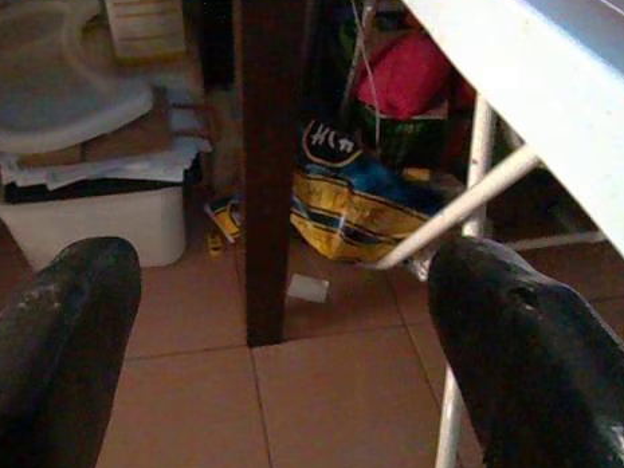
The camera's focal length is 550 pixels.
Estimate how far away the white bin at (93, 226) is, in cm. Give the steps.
Actual size ≈ 30.2 cm
Edge pixels: (2, 219), (184, 233)
Apparent size = √((184 − 2)² + (233 − 219)²) = 183 px
Depth = focal length × actual size / apparent size = 550 × 30.2 / 183 = 90.8 cm
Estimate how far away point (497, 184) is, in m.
0.535
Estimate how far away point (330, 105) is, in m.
1.087
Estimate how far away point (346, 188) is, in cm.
87.2
